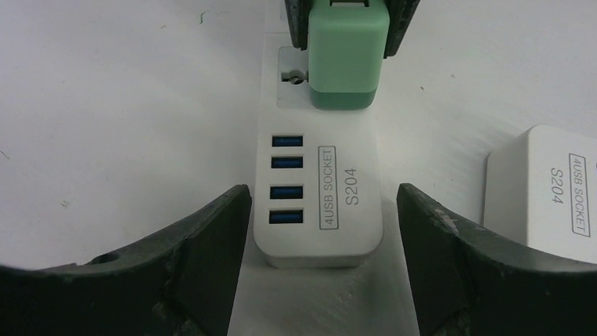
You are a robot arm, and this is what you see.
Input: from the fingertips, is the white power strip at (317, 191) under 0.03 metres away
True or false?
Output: True.
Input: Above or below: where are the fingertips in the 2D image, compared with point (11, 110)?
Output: Below.
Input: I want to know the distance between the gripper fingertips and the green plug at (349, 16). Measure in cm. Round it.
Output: 8
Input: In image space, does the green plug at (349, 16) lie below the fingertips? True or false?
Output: False.
